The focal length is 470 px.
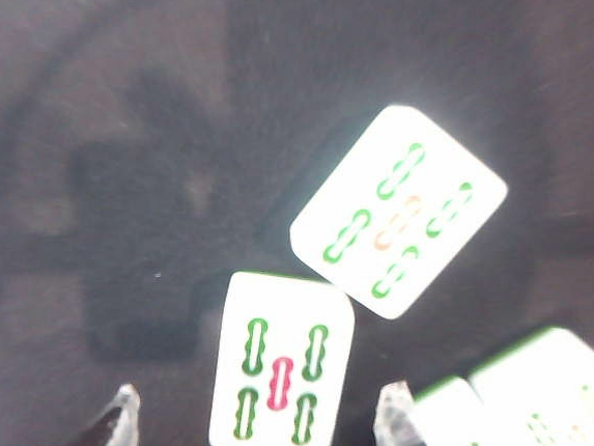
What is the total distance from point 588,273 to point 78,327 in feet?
0.519

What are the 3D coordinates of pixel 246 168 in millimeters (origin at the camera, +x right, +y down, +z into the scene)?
(-15, -16, 136)

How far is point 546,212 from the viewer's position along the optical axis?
141 mm

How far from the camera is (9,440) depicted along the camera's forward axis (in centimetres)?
15.5

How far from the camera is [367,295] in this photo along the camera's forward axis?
0.124 meters

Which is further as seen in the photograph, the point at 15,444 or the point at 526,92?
the point at 15,444

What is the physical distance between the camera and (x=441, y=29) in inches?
5.07

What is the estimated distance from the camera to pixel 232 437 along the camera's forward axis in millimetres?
129

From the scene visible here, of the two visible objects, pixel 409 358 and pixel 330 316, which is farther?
pixel 409 358

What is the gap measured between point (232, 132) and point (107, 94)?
35 mm

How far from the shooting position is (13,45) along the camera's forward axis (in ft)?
0.414

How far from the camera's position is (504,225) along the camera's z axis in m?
0.141

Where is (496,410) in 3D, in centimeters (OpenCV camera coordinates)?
(5.7, 5.4, 13.5)

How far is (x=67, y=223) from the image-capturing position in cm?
13.8

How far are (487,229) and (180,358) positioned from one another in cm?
10.3

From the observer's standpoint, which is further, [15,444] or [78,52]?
[15,444]

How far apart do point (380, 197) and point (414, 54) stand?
43 millimetres

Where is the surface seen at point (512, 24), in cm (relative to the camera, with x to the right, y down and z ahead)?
(5.9, -5.4, 12.9)

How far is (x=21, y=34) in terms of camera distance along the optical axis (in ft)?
0.413

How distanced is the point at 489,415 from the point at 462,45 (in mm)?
105

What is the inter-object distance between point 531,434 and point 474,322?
1.35 inches
